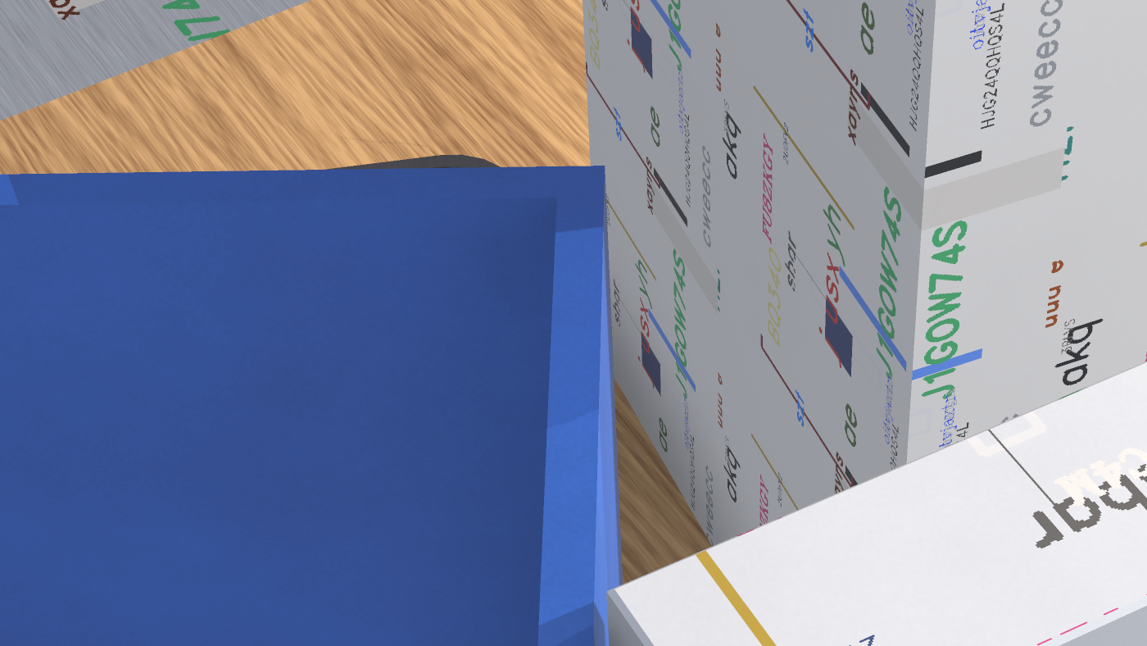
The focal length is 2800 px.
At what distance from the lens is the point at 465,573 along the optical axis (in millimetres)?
486

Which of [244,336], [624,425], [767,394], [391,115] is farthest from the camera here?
[391,115]

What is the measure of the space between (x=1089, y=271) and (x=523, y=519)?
4.08 inches

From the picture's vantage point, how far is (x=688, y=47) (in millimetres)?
512

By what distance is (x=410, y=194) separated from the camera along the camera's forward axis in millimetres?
426

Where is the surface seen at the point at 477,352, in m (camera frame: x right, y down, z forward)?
(-0.015, 0.005, 0.448)

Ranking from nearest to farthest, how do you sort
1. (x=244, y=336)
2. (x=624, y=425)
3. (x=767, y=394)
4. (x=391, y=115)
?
(x=244, y=336) → (x=767, y=394) → (x=624, y=425) → (x=391, y=115)

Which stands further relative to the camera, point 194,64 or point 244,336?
point 194,64

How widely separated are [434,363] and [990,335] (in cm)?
9.0

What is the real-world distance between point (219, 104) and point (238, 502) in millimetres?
252

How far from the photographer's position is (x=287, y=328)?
0.445 meters

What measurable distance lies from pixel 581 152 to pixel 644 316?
0.105 m

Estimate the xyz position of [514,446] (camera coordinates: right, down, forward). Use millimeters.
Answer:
(-10, 20, 463)

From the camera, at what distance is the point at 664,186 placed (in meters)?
0.552

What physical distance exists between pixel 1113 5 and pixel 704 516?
0.685 ft

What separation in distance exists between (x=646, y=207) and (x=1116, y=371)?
0.128 meters

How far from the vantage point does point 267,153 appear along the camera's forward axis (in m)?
0.695

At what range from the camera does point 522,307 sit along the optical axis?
17.34 inches

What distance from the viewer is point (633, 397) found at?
2.041 feet

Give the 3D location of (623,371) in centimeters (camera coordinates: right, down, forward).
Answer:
(1.1, 1.1, 62.4)

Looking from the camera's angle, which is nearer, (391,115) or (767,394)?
(767,394)

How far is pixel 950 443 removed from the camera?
467mm

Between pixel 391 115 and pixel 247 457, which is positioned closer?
pixel 247 457
